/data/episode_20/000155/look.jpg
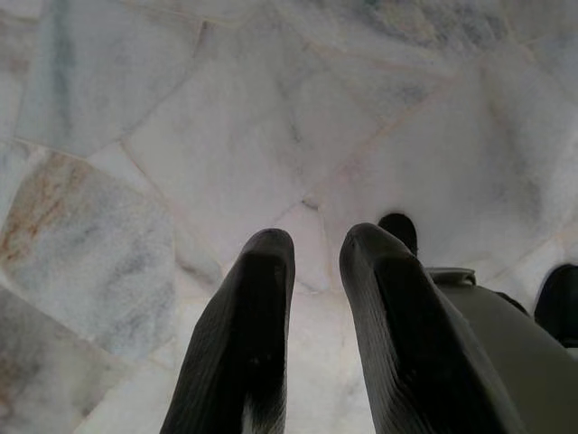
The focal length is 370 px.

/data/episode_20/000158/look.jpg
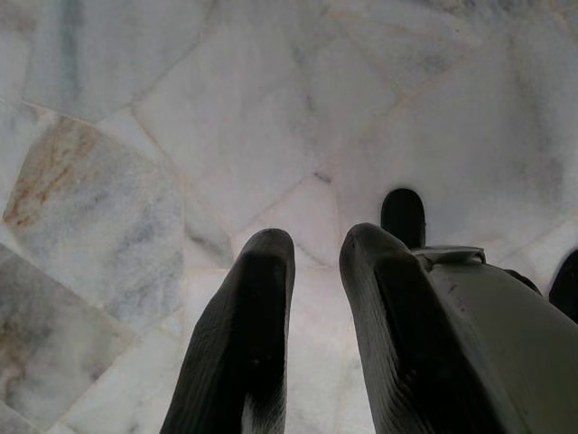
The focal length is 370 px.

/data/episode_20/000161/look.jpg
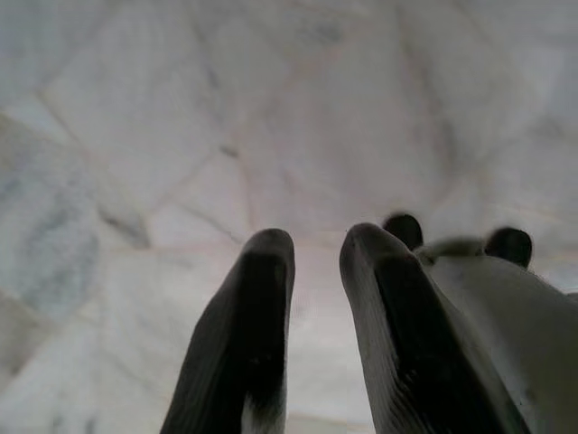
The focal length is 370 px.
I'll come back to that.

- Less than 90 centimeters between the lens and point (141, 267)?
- Yes.
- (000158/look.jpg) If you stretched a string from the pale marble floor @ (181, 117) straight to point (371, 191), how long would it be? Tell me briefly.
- ~37.8 centimeters
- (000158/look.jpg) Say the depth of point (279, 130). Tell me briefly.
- Roughly 66.4 centimeters.
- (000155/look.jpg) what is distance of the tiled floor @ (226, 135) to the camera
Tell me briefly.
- Roughly 69.4 centimeters from the viewpoint.
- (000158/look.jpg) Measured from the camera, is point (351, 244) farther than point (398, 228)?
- No.
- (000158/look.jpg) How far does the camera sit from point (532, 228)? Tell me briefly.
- 60.7 centimeters, roughly.
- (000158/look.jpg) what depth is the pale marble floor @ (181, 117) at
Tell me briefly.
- Approximately 69.4 centimeters.
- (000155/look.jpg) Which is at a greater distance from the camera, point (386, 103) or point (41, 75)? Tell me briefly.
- Point (41, 75), by depth.
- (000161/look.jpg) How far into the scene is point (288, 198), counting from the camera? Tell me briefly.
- It's roughly 65.2 centimeters from the lens.
